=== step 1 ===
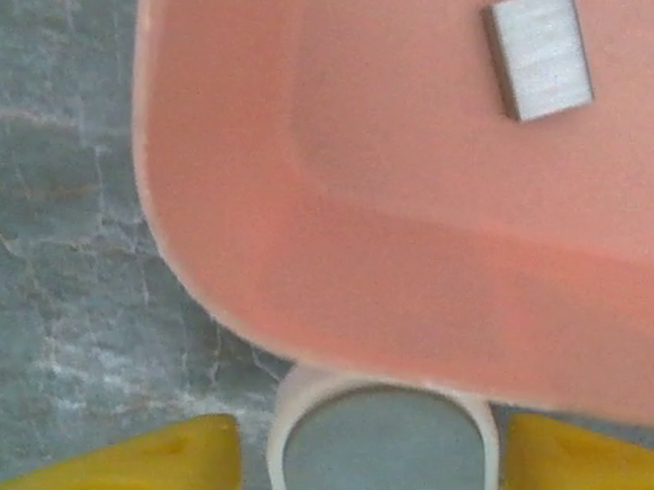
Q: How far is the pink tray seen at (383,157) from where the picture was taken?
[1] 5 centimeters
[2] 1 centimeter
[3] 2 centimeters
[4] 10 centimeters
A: [4]
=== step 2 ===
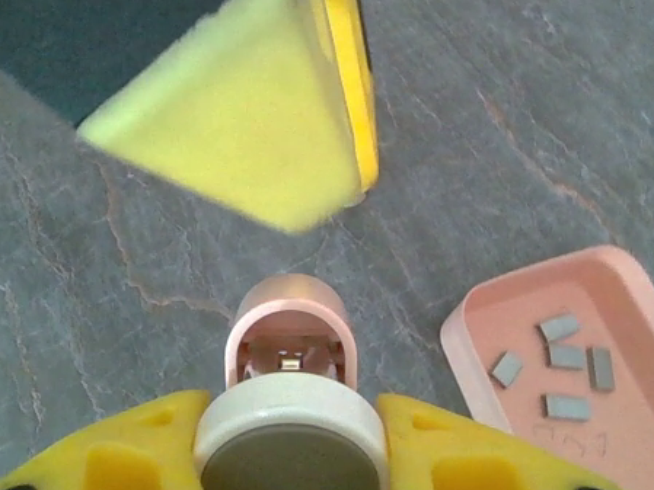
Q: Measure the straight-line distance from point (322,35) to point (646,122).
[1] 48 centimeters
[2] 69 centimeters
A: [1]
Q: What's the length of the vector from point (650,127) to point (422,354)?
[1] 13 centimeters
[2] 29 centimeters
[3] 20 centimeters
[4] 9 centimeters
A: [2]
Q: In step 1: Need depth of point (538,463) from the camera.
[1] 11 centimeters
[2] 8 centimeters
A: [2]
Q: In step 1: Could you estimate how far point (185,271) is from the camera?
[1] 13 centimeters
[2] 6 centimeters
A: [2]
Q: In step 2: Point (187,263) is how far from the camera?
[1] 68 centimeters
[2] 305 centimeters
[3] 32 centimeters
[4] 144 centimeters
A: [3]
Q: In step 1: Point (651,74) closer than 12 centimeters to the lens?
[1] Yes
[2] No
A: [1]
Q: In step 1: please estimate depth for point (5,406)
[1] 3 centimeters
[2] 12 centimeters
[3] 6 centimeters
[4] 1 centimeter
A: [2]
